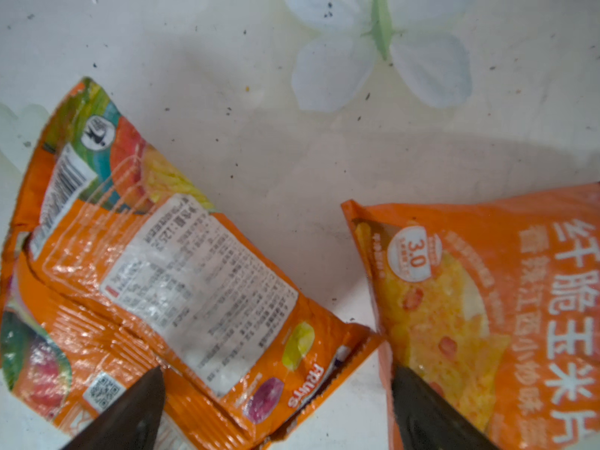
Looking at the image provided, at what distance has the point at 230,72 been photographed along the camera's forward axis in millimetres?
125

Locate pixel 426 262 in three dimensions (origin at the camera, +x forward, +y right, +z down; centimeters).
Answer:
(9.4, 4.5, 1.3)

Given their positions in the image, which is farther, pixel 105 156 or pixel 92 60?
pixel 92 60

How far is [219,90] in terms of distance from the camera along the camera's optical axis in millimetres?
125

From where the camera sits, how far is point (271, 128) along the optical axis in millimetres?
128

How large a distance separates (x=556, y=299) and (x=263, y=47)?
0.16 m

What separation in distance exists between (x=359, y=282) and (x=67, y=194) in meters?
0.13

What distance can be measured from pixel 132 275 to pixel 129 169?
32 mm

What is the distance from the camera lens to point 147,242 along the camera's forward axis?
0.07 meters

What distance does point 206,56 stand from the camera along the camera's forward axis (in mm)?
123

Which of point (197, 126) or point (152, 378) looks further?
point (197, 126)

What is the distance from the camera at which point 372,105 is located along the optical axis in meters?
0.13

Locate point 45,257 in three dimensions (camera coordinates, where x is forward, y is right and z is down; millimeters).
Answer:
(71, -79, 9)

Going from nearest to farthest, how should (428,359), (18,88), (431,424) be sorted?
1. (431,424)
2. (428,359)
3. (18,88)

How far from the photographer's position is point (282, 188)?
0.13 m

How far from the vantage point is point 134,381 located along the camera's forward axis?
0.254 ft
